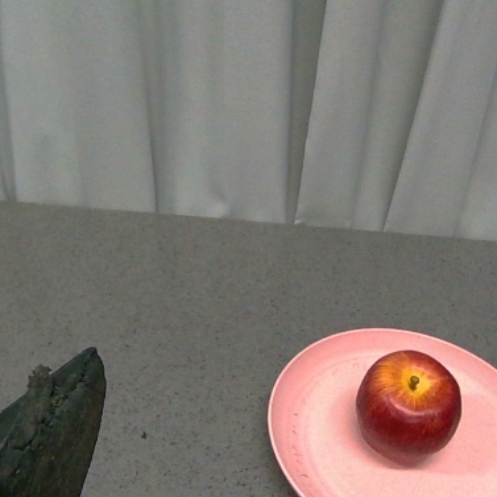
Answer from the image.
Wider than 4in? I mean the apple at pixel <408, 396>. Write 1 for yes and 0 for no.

0

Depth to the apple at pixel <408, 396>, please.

387mm

